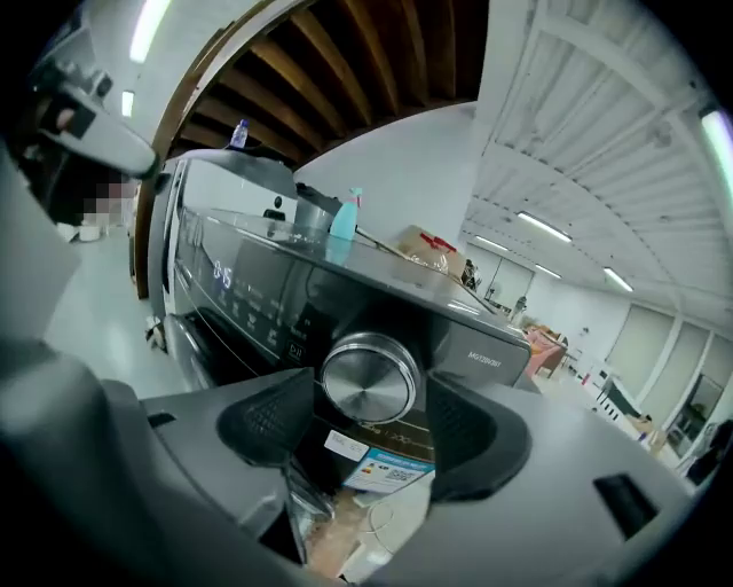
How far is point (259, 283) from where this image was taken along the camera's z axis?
0.136 metres

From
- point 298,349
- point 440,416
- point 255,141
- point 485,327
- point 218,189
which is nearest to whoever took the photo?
point 440,416

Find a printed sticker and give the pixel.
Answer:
(384, 466)

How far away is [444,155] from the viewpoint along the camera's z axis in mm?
1300

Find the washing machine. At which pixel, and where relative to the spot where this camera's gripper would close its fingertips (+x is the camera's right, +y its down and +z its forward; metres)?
(258, 291), offset (-0.088, -0.050, 0.031)

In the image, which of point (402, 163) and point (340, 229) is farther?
point (402, 163)

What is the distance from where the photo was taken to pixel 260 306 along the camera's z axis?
0.451 ft

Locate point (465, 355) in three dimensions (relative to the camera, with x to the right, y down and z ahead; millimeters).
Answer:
(64, 44, 100)

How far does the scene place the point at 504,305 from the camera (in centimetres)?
585.1

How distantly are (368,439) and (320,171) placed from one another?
203.9cm

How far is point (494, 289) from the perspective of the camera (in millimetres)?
5867

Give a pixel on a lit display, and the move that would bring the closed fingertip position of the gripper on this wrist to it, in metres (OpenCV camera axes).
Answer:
(223, 275), offset (-0.144, -0.067, 0.046)

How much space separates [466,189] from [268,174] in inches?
78.55

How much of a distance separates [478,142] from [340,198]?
5.382 feet

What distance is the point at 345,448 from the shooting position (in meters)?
0.132

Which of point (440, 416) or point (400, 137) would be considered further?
point (400, 137)

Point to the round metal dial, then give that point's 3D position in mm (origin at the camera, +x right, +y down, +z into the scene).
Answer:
(370, 377), at (2, 54, 99)

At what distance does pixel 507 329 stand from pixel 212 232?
0.291 metres

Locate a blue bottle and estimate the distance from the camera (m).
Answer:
[345,218], 0.552 m

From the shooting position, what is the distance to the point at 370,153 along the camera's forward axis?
55.24 inches

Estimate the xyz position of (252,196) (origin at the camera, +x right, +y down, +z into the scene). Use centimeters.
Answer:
(-41.3, -33.1, 51.4)

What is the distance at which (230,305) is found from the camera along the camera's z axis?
15.1 centimetres
